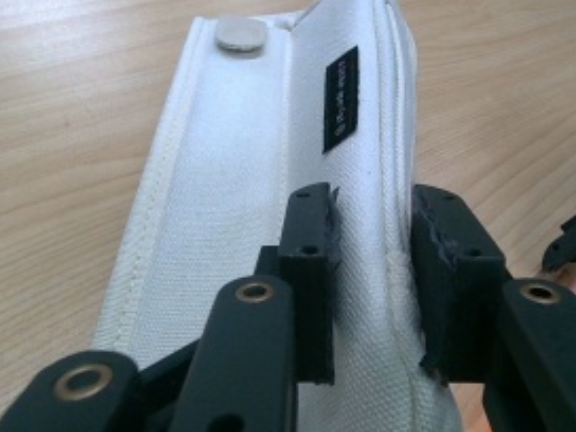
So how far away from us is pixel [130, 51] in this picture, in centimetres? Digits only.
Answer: 25.8
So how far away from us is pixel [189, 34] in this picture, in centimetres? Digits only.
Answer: 25.3
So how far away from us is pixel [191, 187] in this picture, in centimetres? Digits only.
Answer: 19.7
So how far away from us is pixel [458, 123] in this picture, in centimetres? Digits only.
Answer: 26.4
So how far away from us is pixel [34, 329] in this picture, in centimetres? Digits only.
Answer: 16.7
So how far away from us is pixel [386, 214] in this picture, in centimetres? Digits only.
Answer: 10.5
